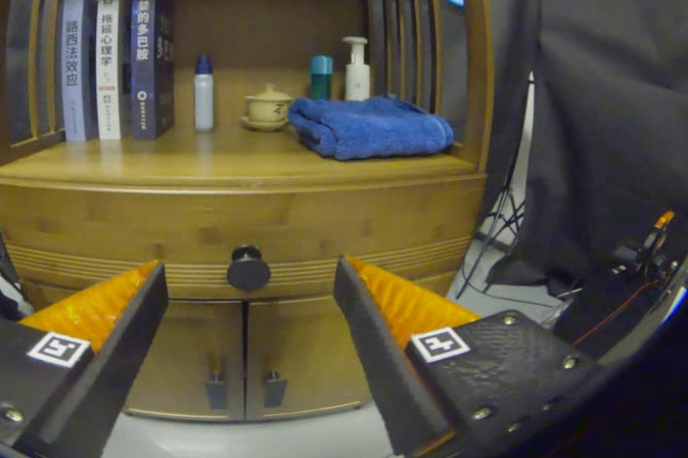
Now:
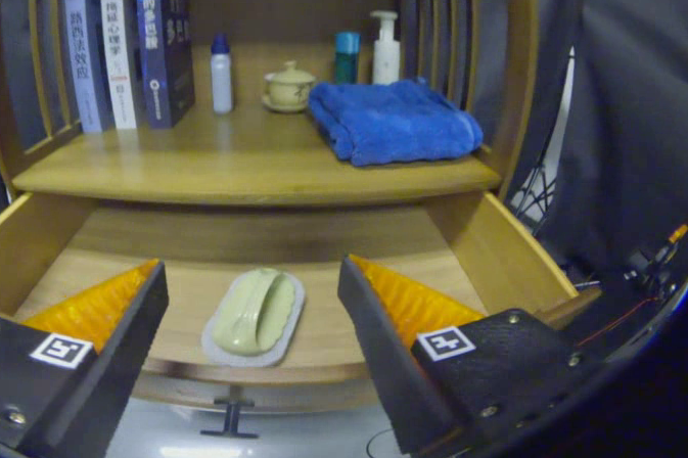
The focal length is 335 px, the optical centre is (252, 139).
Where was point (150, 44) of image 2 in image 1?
[141, 56]
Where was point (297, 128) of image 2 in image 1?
[276, 142]
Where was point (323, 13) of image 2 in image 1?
[298, 43]
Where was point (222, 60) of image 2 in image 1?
[205, 79]
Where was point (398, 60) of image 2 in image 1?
[368, 82]
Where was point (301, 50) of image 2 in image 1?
[277, 75]
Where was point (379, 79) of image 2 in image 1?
[352, 97]
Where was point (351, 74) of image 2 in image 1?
[325, 93]
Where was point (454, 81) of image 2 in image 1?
[421, 94]
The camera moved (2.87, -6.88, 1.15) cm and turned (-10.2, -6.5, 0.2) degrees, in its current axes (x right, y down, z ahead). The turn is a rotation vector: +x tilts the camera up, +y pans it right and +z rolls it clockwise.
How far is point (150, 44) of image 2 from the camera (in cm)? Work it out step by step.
Same point in image 1: (141, 56)
Lens distortion: too large to triangulate
Depth by eye ~ 43.6 cm
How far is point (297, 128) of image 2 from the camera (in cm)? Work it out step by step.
Same point in image 1: (276, 142)
Lens distortion: small
With the camera's turn undone = (276, 142) rotated by (10.2, 6.5, -0.2) degrees = (315, 81)
Shift in y = 81 - 128 = -47 px
Pixels from centre = 81 - 139 = -58 px
Depth = (focal length * move down - pixels from centre * move ahead) / shift = (335 * (-6.88) - (-58) * 1.15) / (-47) = (-2304.8 - (-66.7)) / (-47) = -2238.1 / (-47) = 47.6 cm
